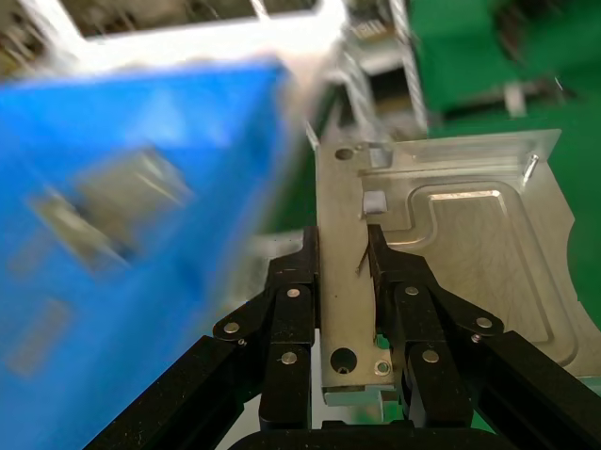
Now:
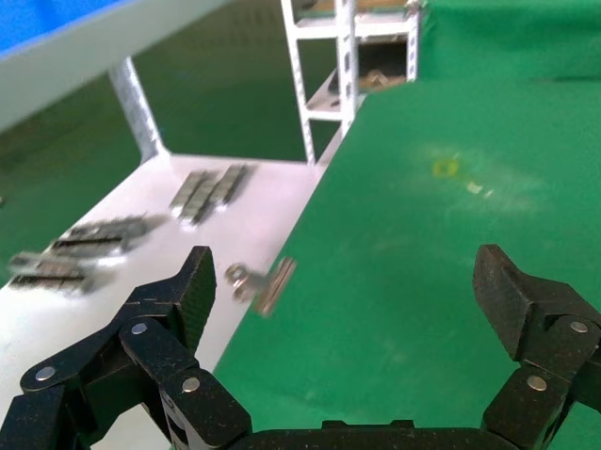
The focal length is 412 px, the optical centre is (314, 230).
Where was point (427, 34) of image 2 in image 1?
[425, 61]
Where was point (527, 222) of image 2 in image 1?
[597, 268]
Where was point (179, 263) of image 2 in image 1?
hidden
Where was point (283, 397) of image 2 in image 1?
out of view
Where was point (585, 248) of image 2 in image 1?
out of view
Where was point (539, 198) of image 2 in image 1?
out of view
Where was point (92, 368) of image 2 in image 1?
on the gripper
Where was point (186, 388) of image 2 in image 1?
on the gripper
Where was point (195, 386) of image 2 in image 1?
on the gripper
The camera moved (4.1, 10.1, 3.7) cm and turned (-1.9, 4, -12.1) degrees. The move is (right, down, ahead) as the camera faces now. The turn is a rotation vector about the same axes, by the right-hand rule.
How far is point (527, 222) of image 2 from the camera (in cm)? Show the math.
Match in image 1: (597, 268)
Lens distortion: small
Without the rotation = (597, 268) rotated by (1.9, -4, 12.1) degrees = (544, 306)
Parallax in y = 306 - 222 = 84 px
Pixels from centre = 306 - 230 = 76 px
Depth = (focal length * move down - pixels from centre * move ahead) / parallax = (412 * 10.1 - 76 * 3.7) / 84 = (4161.2 - 281.2) / 84 = 3880 / 84 = 46.2 cm
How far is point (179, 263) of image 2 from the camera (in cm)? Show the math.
Match in image 1: hidden, so can't triangulate
Depth ~ 64.3 cm
